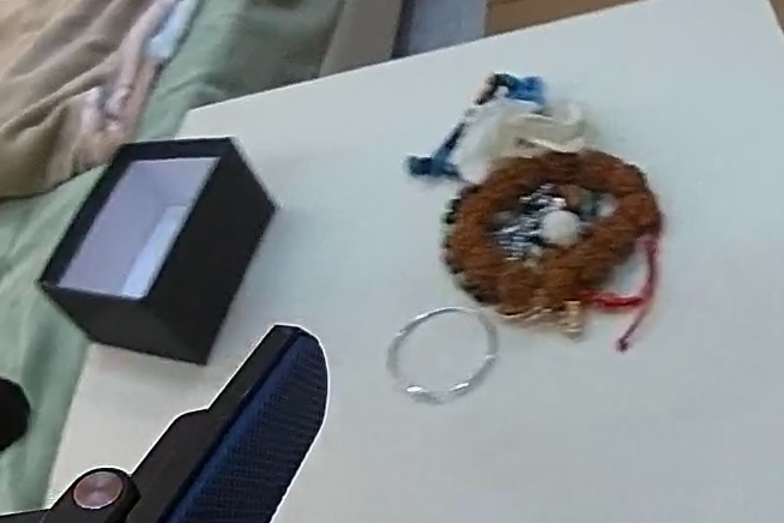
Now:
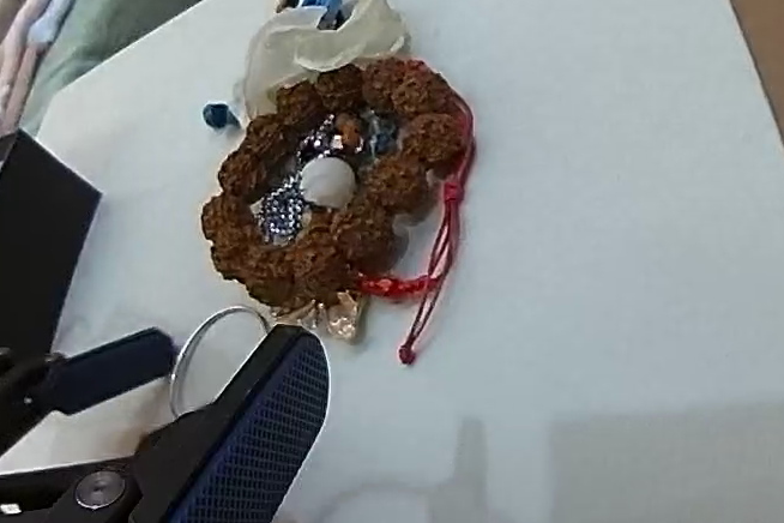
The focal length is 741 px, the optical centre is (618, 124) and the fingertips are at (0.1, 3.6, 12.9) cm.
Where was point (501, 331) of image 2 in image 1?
[692, 334]
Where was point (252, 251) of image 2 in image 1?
[505, 265]
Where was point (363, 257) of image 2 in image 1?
[590, 280]
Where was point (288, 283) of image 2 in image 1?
[534, 290]
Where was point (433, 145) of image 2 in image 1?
[644, 214]
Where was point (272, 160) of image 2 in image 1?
[503, 206]
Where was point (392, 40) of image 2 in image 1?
[593, 136]
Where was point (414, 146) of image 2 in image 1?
[631, 213]
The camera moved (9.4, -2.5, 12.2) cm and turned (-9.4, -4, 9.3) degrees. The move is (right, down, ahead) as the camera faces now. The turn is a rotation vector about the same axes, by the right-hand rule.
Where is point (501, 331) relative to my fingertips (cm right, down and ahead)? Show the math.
In image 1: (692, 334)
Lens distortion: small
Corrected for the turn = (692, 334) rotated by (9.4, 4, -9.3) degrees = (764, 191)
Parallax in x = 764 − 501 = 263 px
Pixels from centre = 764 − 618 = 146 px
Depth = (focal length × move right − pixels from centre × move ahead) / parallax = (741 × 9.4 − 146 × 12.2) / 263 = (6965.4 − 1781.2) / 263 = 5184.2 / 263 = 19.7 cm
Right of the camera ≈ -3.2 cm
Down from the camera ≈ 5.7 cm
From the fingertips = (right, down, depth) − fingertips = (-3.2, 5.7, 19.7) − (0.1, 3.6, 12.9) = (-3.3, 2.1, 6.8) cm
Would the fingertips close on that exact spot? no
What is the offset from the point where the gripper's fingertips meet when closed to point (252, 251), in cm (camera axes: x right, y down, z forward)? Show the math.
In image 1: (505, 265)
Lens distortion: too large to triangulate
Depth ≈ 21.2 cm
Right of the camera ≈ -11.6 cm
Down from the camera ≈ 4.0 cm
From the fingertips = (right, down, depth) − fingertips = (-11.6, 4.0, 21.2) − (0.1, 3.6, 12.9) = (-11.7, 0.4, 8.3) cm
Would the fingertips close on that exact spot? no
